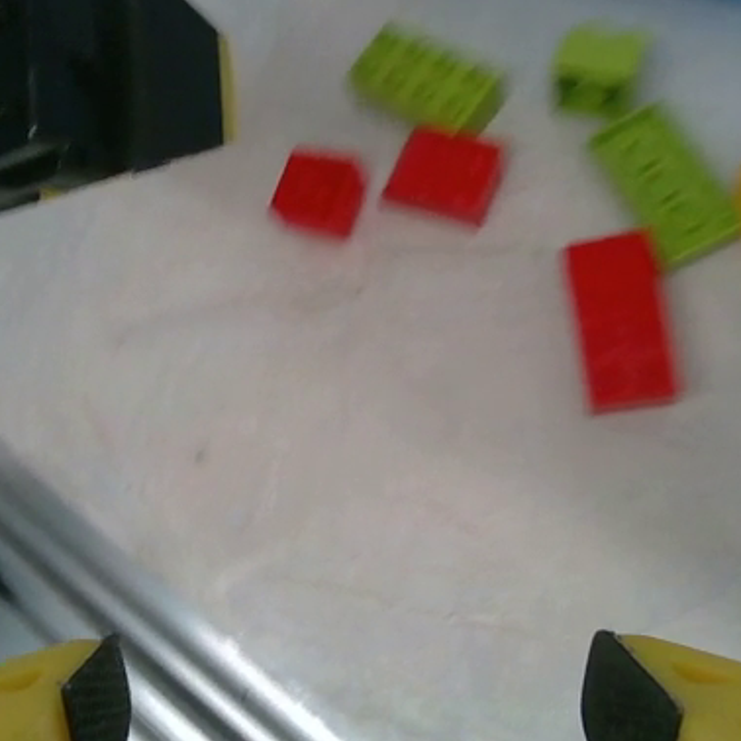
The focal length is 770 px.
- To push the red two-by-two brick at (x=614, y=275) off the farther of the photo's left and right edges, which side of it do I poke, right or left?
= right
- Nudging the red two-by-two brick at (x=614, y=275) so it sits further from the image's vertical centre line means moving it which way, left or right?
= right
